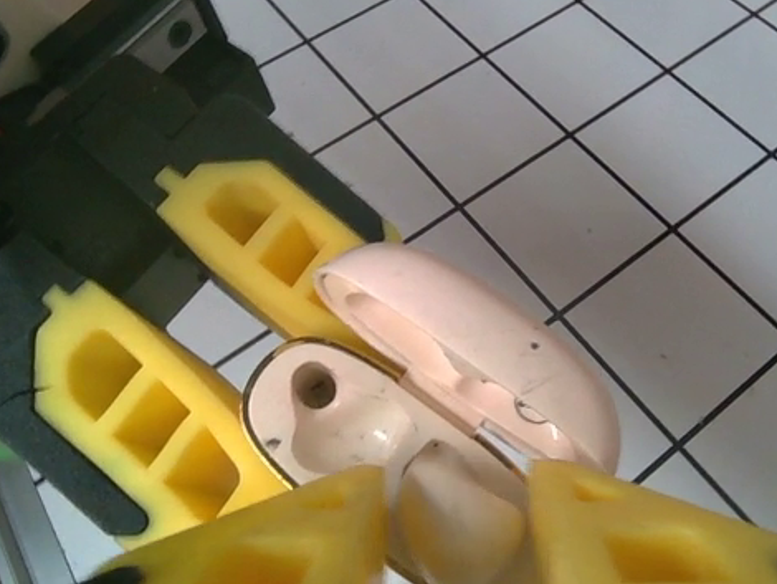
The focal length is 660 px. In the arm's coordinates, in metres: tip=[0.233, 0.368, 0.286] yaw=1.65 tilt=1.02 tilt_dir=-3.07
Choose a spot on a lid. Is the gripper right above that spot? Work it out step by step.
Lid: pixel (495, 366)
Going straight down, the gripper lands at: (455, 500)
Offset right in the image ~ 0.006 m
Offset up in the image ~ 0.014 m
Image right, in the arm's axes = (cos(yaw), sin(yaw)) = (cos(1.65), sin(1.65)) = (-0.079, 0.997)
Image up, in the arm's axes = (-sin(yaw), cos(yaw)) = (-0.997, -0.079)
Move = offset right * image right + offset up * image up = 0.006 * (-0.079, 0.997) + 0.014 * (-0.997, -0.079) = (-0.014, 0.005) m
New position = tip + move = (0.233, 0.368) + (-0.014, 0.005) = (0.219, 0.373) m
Distance to move = sqrt((-0.014)**2 + 0.005**2) = 0.015 m
Lined up (within 0.02 m)? 0.015 < 0.02, so yes
